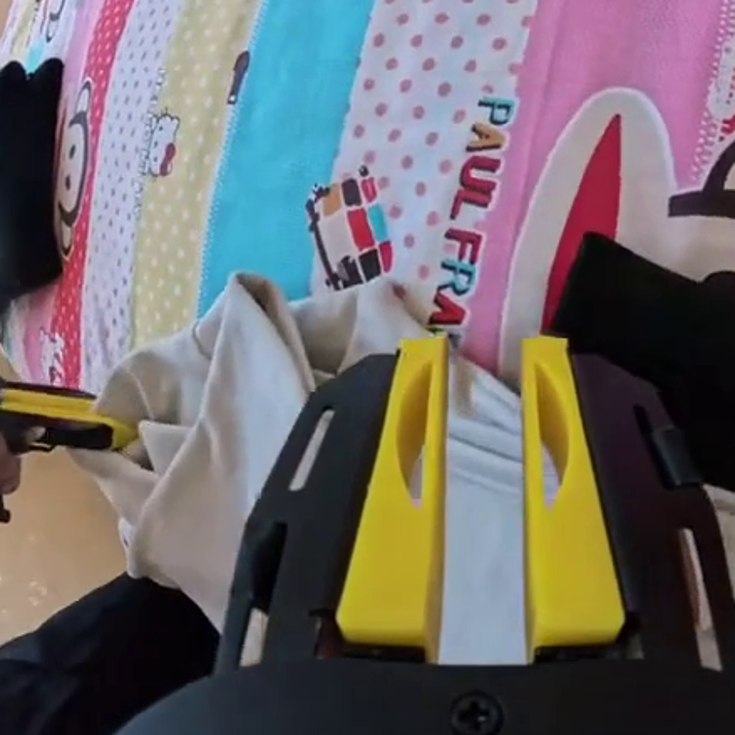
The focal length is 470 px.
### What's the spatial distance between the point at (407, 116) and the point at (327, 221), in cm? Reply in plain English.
Somewhere around 8.4cm.

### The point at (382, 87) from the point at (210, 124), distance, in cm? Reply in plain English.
Approximately 16.3cm.

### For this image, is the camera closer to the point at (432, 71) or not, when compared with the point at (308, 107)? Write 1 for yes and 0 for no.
1

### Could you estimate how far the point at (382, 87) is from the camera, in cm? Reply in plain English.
Around 26.3cm.

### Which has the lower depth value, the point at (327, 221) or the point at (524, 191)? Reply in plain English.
The point at (524, 191), it seems.

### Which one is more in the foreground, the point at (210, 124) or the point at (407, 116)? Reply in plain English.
The point at (407, 116) is in front.

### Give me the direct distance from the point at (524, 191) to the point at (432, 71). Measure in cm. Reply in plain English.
Just about 9.7cm.

